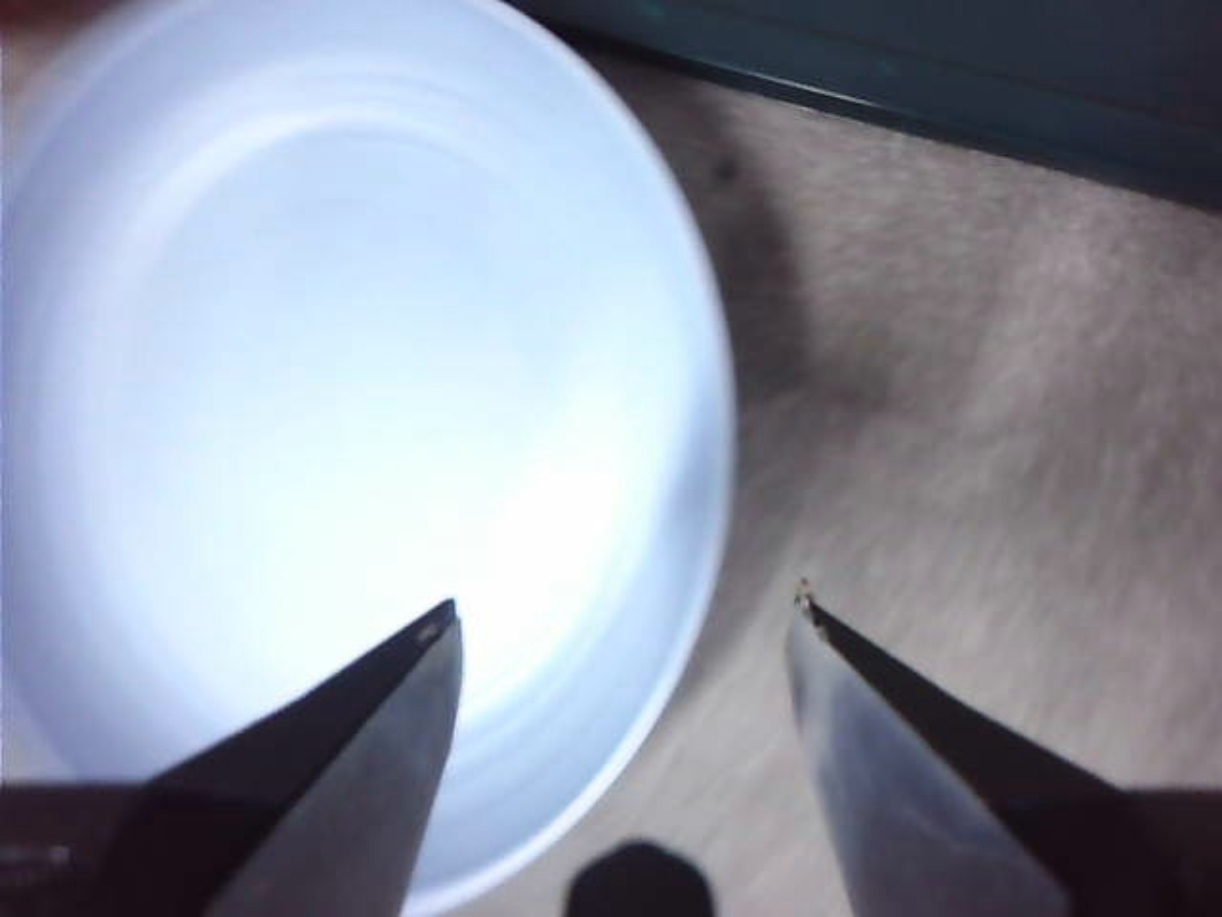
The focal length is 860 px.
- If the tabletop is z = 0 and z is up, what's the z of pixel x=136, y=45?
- 1.7 centimetres
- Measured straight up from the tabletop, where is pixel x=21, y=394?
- 0.0 centimetres
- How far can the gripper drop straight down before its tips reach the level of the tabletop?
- 4.7 centimetres
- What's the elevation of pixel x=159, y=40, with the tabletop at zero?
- 1.5 centimetres
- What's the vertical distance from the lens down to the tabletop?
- 17.5 centimetres
